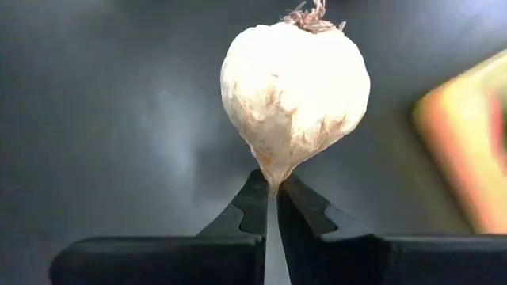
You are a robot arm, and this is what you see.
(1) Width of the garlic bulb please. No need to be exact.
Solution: 5 centimeters
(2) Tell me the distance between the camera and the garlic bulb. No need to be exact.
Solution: 8 centimeters
